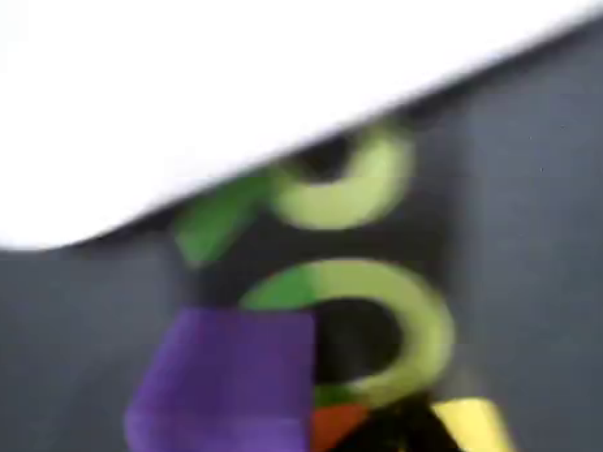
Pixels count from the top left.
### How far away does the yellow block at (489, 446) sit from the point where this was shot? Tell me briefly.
Approximately 10.0 cm.

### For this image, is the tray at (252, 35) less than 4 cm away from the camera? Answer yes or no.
no

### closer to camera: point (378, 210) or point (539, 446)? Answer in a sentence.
It looks like point (378, 210) is nearer.

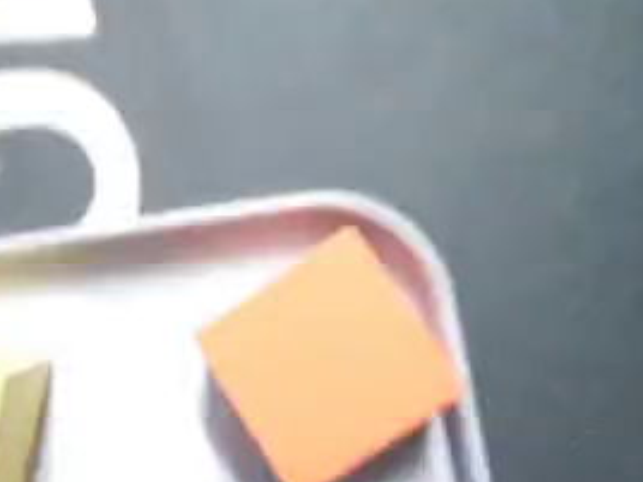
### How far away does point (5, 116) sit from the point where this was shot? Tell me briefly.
Approximately 14.0 cm.

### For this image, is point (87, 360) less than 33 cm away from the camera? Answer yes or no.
yes

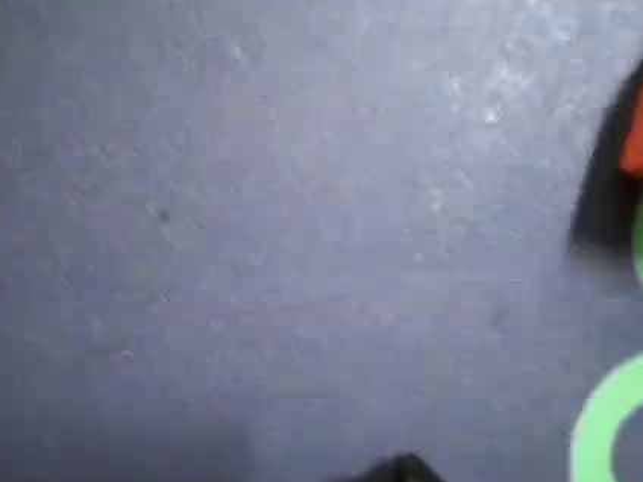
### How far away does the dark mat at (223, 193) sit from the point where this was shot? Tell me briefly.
Approximately 9.7 cm.

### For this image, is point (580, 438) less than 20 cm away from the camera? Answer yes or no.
yes

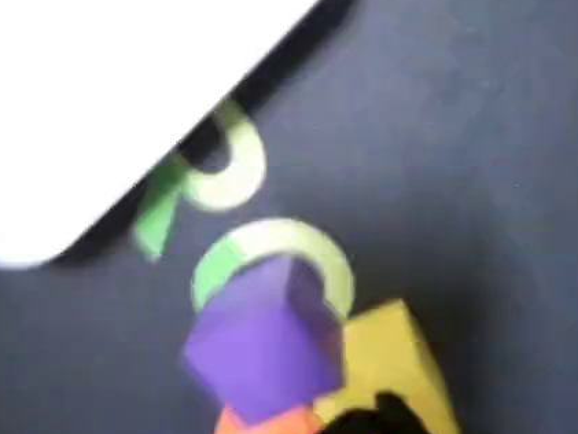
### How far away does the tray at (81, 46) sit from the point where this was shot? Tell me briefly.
Approximately 11.1 cm.

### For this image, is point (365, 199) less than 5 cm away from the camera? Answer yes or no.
no

